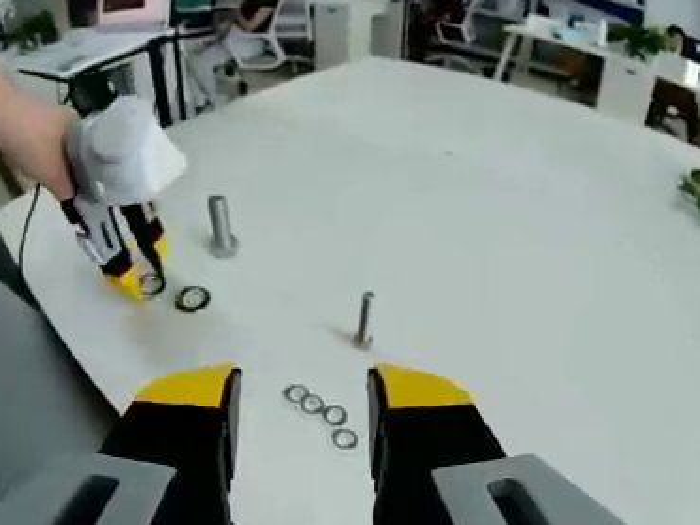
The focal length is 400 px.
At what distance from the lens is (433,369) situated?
31.9 centimetres

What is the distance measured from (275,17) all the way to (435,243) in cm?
256.5

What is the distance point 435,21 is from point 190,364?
15.374ft

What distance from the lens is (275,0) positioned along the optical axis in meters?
2.192

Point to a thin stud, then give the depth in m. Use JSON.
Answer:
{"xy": [364, 318], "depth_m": 0.312}

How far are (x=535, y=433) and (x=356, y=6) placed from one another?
3.889 metres

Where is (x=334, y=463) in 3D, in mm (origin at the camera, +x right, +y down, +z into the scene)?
(-6, 141, 253)

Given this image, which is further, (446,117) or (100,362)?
(446,117)

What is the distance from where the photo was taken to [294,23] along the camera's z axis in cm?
346.2

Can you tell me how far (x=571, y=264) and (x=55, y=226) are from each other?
2.140 ft

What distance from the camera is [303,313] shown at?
0.358 meters

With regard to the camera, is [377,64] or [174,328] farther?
[377,64]

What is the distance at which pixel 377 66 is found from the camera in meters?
1.087

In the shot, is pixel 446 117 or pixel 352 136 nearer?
pixel 352 136

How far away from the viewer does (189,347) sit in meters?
0.316

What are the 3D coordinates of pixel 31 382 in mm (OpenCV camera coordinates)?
(-246, 112, 234)

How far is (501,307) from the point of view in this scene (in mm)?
373

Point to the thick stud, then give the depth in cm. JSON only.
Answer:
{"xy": [219, 224], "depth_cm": 38.5}

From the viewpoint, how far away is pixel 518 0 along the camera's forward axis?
4.107 meters
